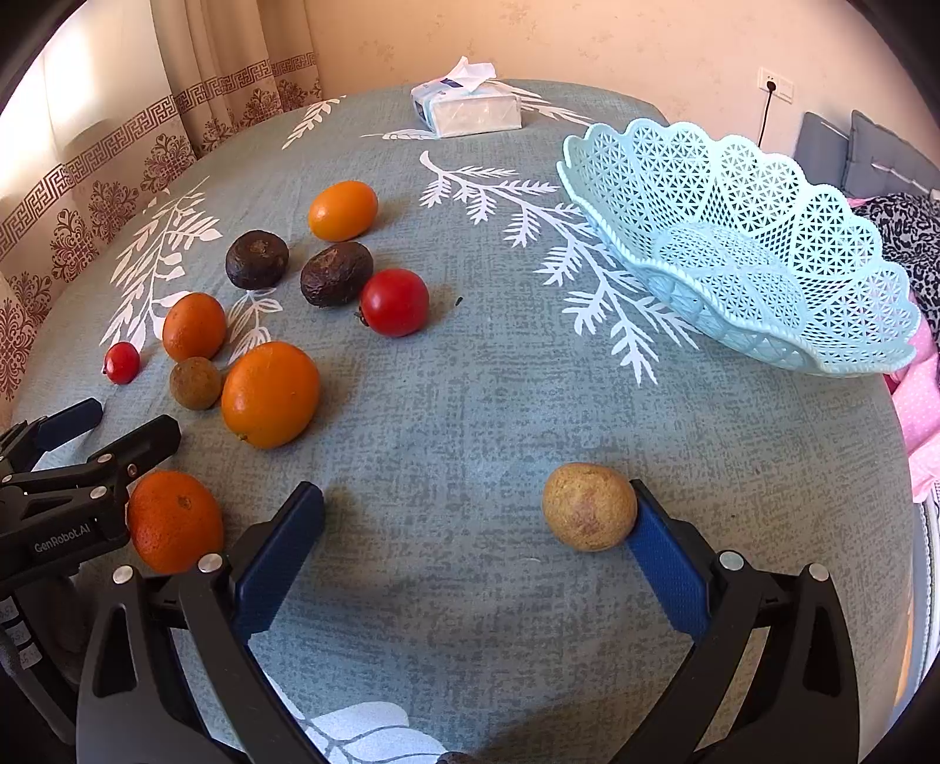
1. Set the gripper width for the red tomato near (393, 301): how wide is it?
28 mm
2. What depth does the camera see the red tomato near (393, 301) at?
140 mm
